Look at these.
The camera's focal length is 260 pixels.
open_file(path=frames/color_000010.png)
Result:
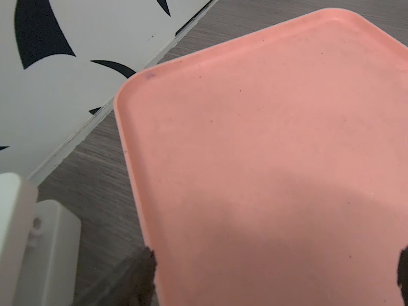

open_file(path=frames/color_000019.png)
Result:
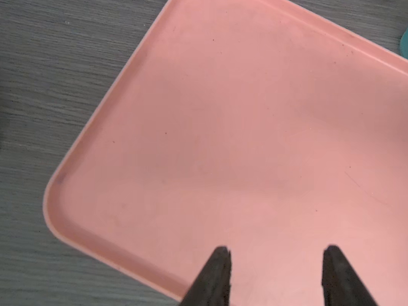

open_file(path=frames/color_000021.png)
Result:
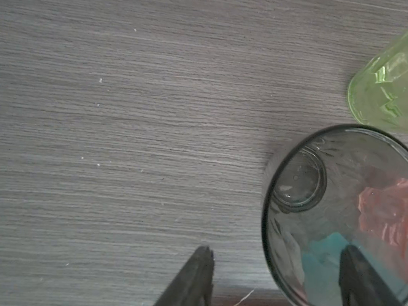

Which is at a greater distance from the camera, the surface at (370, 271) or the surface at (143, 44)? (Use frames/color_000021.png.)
Farther: the surface at (143, 44)
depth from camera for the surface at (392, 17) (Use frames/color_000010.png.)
Around 10.2 inches.
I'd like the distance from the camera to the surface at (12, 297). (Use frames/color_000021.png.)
Somewhere near 11.3 inches.
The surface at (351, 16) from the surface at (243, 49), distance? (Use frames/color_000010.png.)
It comes to 5.7 inches.
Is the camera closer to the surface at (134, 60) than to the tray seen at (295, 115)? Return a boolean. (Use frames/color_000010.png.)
false
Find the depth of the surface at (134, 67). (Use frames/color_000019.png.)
10.2 inches, roughly.
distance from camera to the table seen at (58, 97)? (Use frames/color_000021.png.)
Roughly 10.8 inches.
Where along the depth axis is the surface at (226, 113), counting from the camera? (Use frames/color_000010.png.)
Maybe 8.8 inches.
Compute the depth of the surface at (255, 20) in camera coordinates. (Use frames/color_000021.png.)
The depth is 9.6 inches.
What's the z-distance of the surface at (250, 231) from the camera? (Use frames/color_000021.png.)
It's about 9.9 inches away.
